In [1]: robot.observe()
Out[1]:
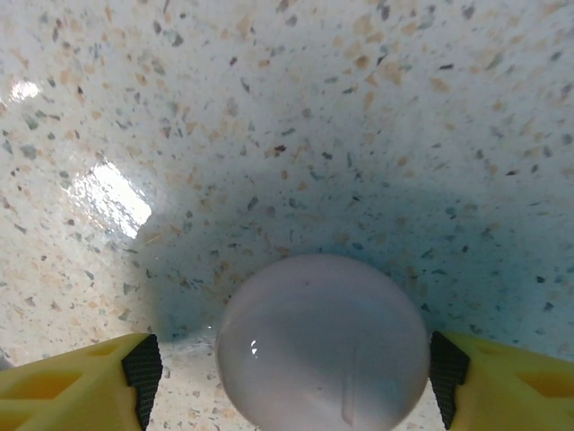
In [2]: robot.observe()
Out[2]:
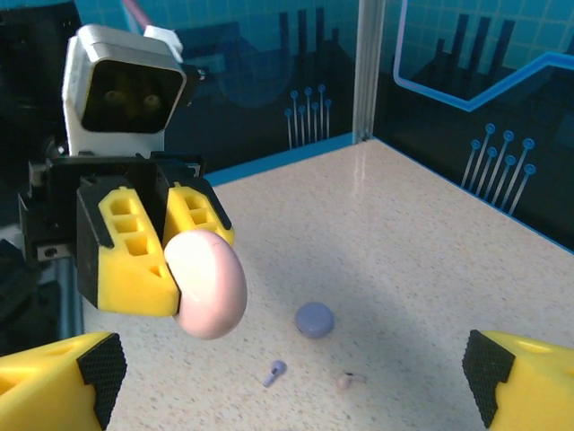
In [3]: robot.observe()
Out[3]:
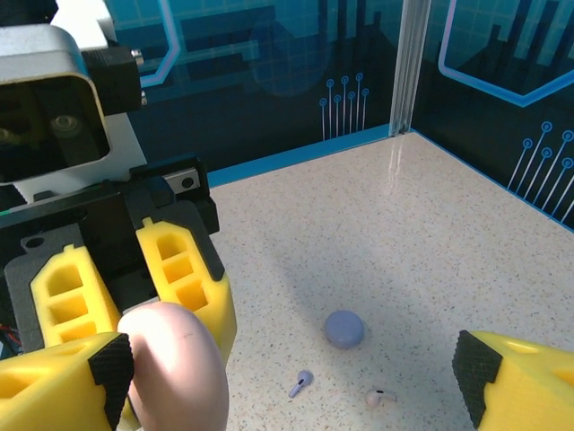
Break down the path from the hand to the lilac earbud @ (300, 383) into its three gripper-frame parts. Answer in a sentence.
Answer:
The move is 0.5 in right, 10.6 in down and 8.0 in forward.
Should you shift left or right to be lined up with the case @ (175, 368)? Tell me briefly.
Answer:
Hmm, left.
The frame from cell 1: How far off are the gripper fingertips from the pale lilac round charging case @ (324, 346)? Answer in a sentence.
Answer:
The pale lilac round charging case @ (324, 346) is 0.8 in away.
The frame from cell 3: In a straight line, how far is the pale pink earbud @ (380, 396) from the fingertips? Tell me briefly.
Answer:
13.4 in, roughly.
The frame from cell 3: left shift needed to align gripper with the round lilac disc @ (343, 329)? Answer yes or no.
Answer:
no
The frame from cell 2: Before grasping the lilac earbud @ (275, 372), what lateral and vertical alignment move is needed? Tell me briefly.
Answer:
Just 0.7 in left and 10.7 in down.
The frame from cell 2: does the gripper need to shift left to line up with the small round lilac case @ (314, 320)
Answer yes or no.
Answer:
no
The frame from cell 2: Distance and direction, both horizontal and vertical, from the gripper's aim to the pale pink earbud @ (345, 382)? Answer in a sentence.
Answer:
You'd go 2.5 in right and 10.7 in down.
